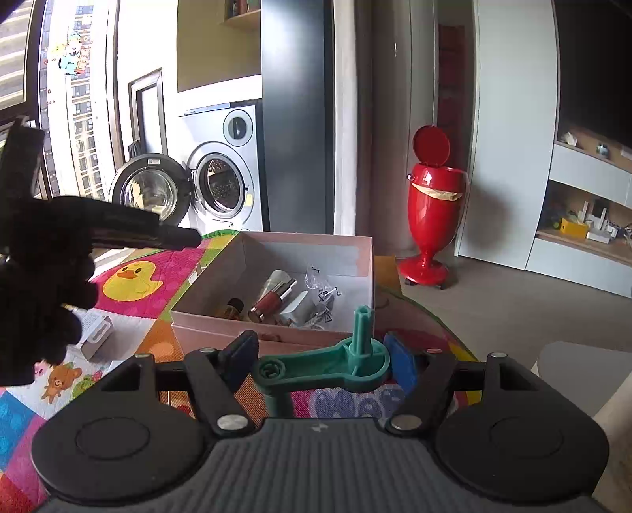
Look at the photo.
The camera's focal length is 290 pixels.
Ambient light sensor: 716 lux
Is the separation between the small white carton located at (95, 332) and the camera under 200 mm? Yes or no? no
Given the washing machine located at (225, 186) and point (429, 204), return the one farther from the camera. the washing machine located at (225, 186)
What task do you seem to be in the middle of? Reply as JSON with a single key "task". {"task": "sorting or packing small items in an open box"}
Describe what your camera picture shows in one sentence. A black gripper is in front of an open pinkish box of small bottles and packets on a colourful children's mat, with a white washing machine and a red bin in the room behind.
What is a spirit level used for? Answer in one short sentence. It is used to check whether a surface is perfectly horizontal or vertical.
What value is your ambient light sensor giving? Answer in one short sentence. The ambient light sensor reads 716 lux.
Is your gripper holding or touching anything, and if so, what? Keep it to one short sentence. It seems to be holding a green plastic piece with a round ring at one end and an upright peg at the other.
